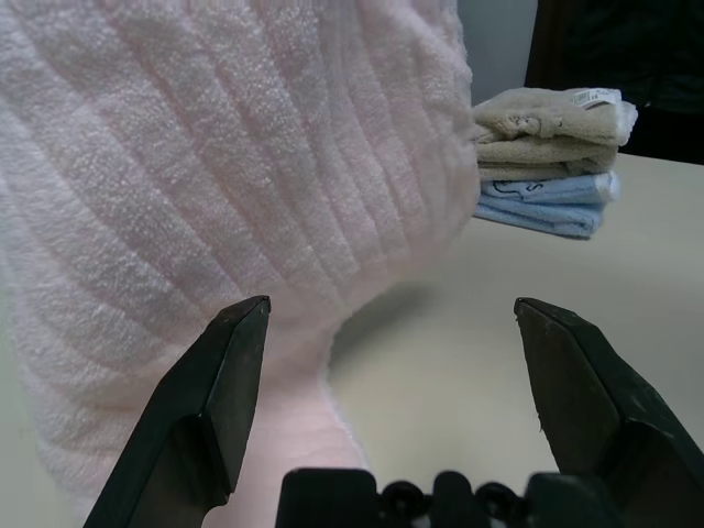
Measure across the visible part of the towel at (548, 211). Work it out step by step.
Real size ≈ 4.7 cm
Opposite edges: (546, 180), (550, 234)
Apparent size = sqrt((550 - 546)^2 + (234 - 180)^2) = 54 px
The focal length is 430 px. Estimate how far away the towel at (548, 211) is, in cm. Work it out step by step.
Depth = focal length * real size / apparent size = 430 * 4.7 / 54 = 37.4 cm
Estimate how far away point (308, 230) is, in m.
0.184
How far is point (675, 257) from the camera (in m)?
0.339
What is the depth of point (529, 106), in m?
0.375
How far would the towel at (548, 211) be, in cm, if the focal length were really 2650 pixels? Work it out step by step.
Depth = focal length * real size / apparent size = 2650 * 4.7 / 54 = 230.6 cm
